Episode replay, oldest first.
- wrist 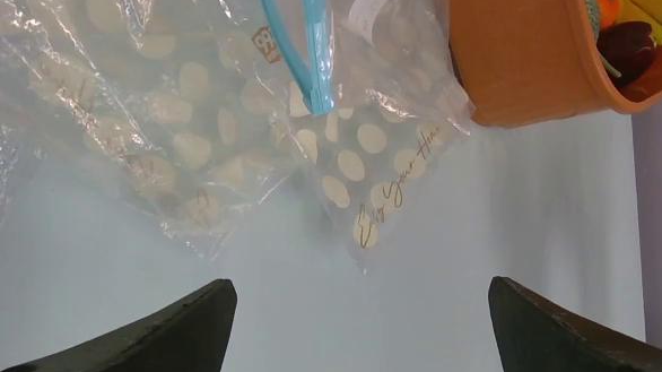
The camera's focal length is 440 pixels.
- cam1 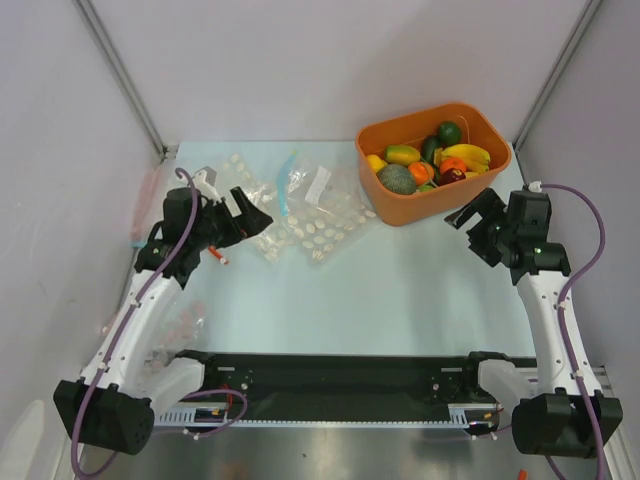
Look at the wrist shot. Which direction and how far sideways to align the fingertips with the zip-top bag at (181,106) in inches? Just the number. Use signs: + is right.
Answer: -4.8
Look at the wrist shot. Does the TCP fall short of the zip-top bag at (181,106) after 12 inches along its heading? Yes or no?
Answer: No
